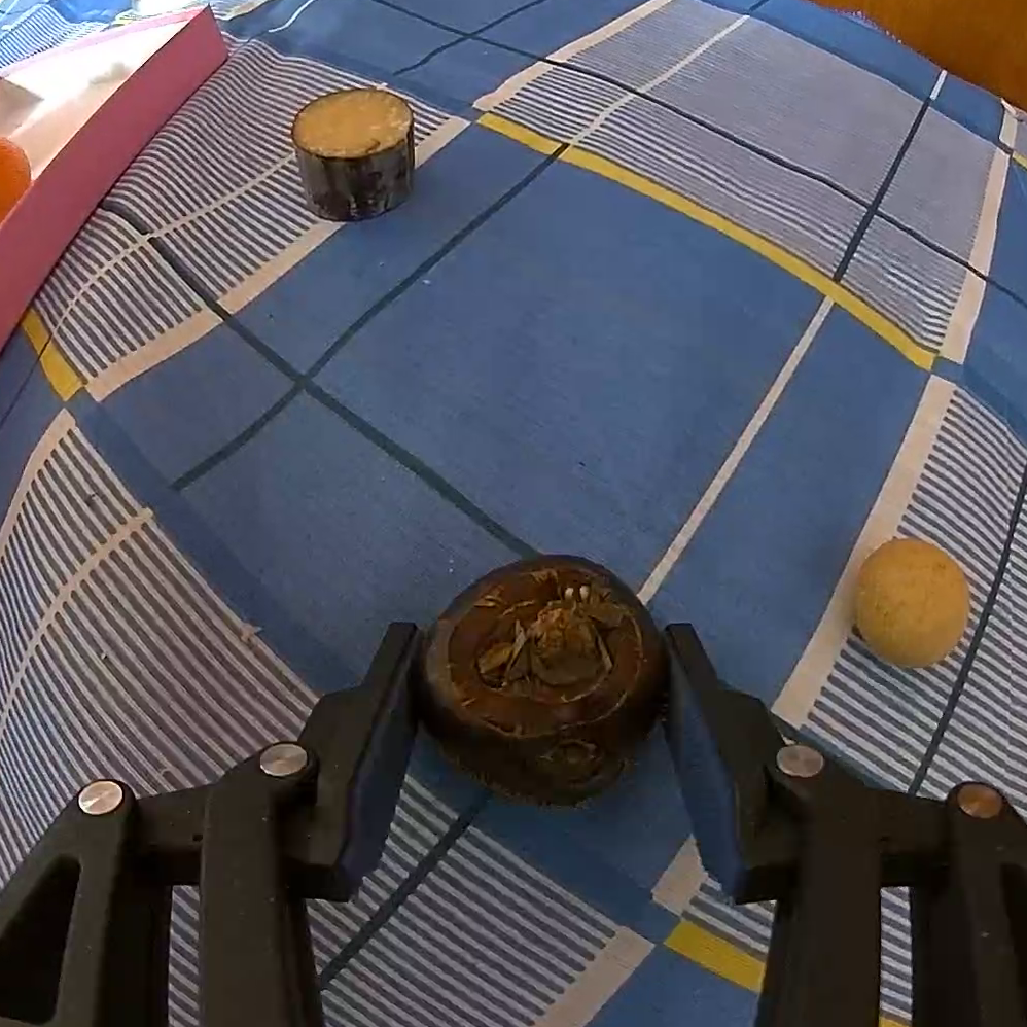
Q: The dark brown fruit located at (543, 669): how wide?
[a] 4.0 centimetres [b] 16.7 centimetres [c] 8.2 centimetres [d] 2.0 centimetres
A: [a]
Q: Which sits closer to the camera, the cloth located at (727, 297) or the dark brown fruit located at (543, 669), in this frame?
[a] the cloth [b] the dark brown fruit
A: [b]
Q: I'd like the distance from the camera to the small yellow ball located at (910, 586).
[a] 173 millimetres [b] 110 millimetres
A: [b]
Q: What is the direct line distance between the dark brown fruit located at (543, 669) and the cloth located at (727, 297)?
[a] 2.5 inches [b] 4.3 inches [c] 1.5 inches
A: [b]
